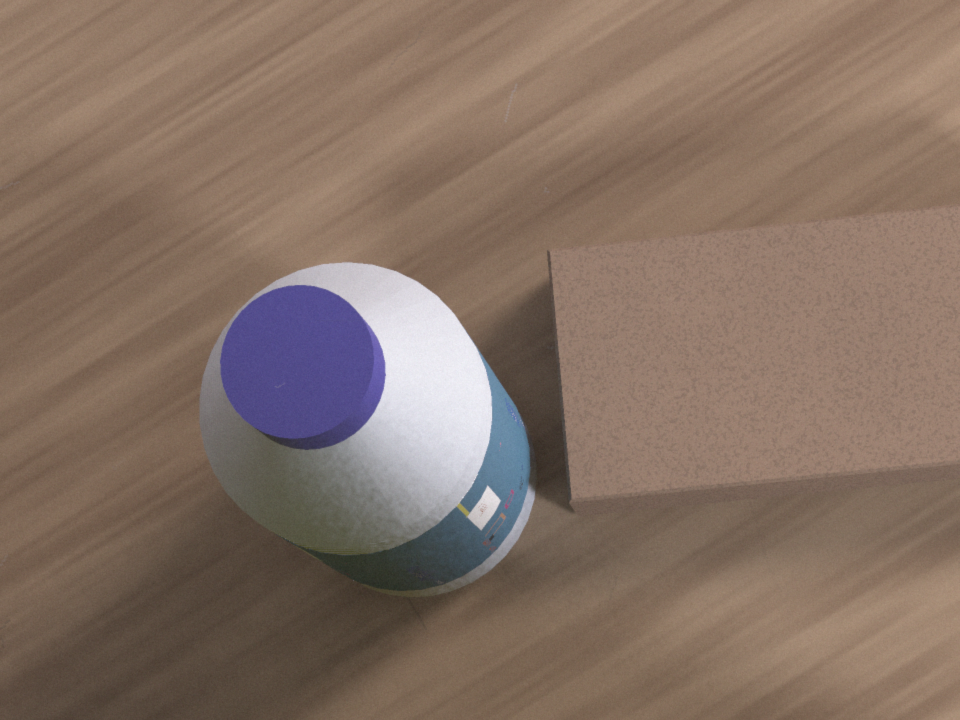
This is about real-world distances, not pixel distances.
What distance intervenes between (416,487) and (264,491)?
3.1cm

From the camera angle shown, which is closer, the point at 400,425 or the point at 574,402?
the point at 400,425

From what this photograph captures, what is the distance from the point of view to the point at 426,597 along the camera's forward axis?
0.59m

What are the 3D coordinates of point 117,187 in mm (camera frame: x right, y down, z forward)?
(-94, -45, 625)

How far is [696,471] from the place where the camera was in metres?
0.56

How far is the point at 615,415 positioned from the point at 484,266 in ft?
0.20

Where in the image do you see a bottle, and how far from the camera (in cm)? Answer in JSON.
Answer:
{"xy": [368, 430], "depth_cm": 47.5}

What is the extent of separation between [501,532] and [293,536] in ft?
0.27

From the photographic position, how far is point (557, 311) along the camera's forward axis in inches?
22.71

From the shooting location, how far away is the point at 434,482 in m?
0.49

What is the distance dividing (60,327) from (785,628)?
199 millimetres

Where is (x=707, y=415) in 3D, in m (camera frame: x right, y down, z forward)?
(0.053, 0.013, 0.567)

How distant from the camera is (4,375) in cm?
61.8

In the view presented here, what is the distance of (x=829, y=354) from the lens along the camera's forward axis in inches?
22.27

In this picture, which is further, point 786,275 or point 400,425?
point 786,275

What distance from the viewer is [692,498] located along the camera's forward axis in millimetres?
577

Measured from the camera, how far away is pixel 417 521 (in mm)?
496

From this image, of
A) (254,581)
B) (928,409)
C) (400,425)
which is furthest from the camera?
(254,581)
